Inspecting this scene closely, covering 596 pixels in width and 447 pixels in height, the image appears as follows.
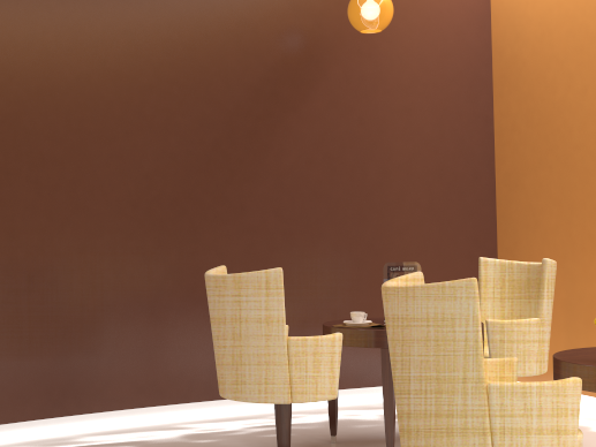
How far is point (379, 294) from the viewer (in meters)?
7.34

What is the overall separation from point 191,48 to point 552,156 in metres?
2.56

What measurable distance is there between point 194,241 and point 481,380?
140 inches

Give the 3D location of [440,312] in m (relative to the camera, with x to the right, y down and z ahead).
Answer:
(0.47, 0.29, 3.42)

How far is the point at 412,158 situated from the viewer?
7472 mm

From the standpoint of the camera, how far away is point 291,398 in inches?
199

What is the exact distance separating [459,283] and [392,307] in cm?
32

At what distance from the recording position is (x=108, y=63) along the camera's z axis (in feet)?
20.9

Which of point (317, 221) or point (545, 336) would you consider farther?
point (317, 221)

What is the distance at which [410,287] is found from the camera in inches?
138

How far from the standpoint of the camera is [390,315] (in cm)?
365

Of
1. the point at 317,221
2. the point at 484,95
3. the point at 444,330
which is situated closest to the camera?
the point at 444,330

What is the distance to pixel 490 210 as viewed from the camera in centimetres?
773

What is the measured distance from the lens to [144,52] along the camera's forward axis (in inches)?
257

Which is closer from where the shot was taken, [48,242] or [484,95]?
[48,242]

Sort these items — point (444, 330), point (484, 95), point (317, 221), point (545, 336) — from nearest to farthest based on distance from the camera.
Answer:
point (444, 330) → point (545, 336) → point (317, 221) → point (484, 95)

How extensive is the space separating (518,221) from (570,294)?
742mm

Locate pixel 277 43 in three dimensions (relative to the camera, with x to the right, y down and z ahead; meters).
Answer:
(-0.14, -1.24, 7.02)

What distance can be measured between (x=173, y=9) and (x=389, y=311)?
362 cm

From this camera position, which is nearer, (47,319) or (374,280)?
(47,319)

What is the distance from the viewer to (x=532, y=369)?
596cm

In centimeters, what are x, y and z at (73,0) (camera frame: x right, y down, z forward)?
(-139, -139, 624)

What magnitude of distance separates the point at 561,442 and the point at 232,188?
376 cm
